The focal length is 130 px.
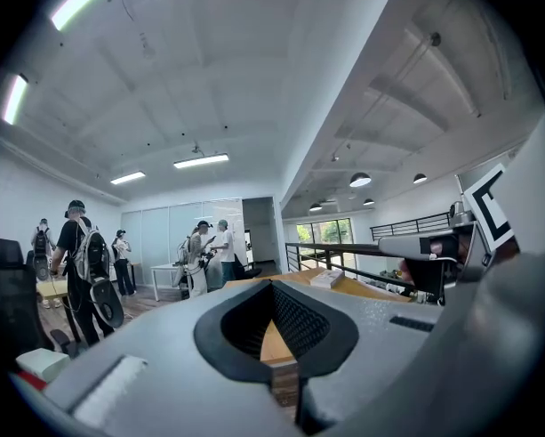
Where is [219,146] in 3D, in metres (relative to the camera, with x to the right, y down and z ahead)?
(-1.378, -1.863, 3.043)

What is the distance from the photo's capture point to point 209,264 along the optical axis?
3085mm

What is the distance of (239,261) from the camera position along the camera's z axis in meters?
3.194

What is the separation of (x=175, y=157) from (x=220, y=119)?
167.4cm

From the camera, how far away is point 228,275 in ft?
8.673

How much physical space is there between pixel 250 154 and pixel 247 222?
3.445 meters

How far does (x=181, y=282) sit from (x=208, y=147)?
3.338 meters

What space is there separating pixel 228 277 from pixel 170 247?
1.992 m

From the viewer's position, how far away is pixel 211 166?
3.604 meters

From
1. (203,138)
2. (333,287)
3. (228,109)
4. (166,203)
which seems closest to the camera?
(333,287)

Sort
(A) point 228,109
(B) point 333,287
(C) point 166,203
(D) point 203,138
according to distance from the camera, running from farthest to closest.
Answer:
(C) point 166,203, (D) point 203,138, (A) point 228,109, (B) point 333,287

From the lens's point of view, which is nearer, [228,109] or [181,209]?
[228,109]

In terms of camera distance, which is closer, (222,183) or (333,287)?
(333,287)

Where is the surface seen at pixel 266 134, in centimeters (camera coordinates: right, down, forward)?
(-14.9, -205.3, 293.2)

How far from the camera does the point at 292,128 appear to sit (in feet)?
6.675

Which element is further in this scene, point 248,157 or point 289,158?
point 248,157

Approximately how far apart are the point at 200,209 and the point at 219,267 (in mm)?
1637

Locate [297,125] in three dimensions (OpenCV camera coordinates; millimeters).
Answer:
(384, -1412, 1765)

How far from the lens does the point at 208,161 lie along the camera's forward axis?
2450mm

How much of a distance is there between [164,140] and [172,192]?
1.545 m

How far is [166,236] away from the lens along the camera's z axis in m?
3.146

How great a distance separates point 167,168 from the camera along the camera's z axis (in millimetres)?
3203

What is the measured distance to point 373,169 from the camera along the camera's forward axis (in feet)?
14.075
